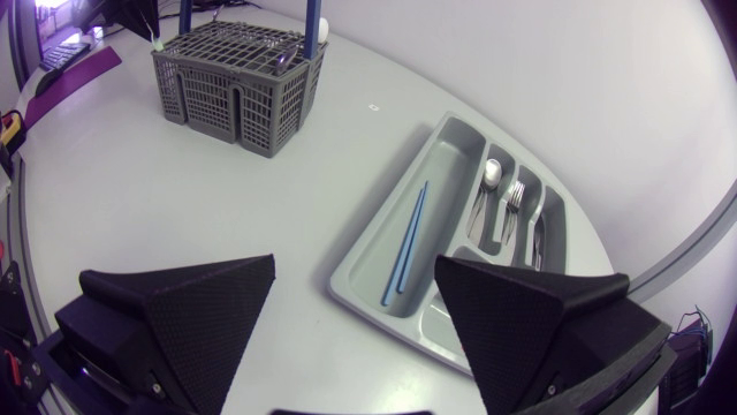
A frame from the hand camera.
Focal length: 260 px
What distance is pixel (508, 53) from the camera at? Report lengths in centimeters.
47.5

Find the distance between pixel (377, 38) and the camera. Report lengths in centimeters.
64.0

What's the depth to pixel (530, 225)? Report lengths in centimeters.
34.7

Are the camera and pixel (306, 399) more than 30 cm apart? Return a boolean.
False

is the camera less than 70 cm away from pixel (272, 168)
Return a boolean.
True

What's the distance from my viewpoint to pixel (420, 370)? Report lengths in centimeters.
21.3

